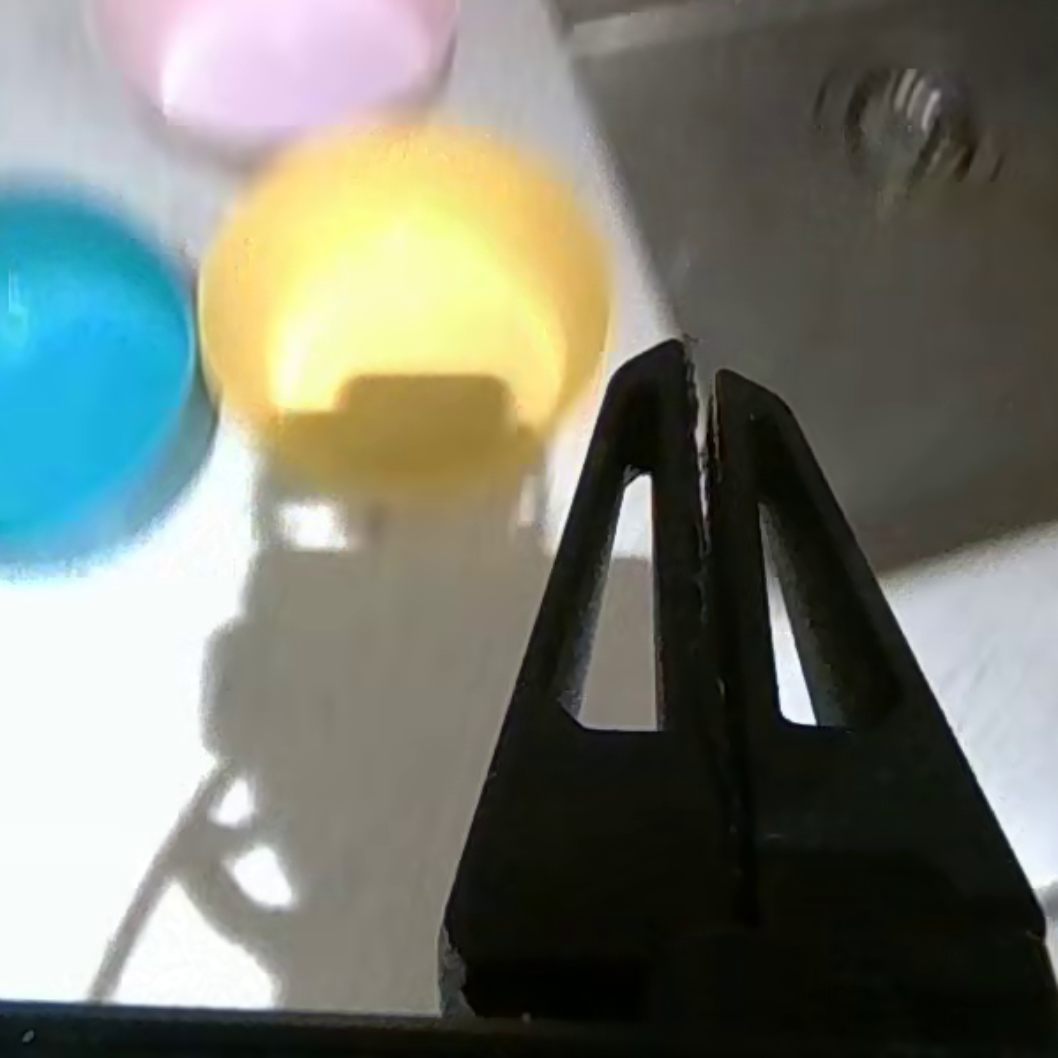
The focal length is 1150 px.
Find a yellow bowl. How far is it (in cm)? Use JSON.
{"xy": [405, 283], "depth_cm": 38.9}
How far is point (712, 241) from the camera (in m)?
0.675
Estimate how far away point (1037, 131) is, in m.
0.719
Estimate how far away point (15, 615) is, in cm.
34.4
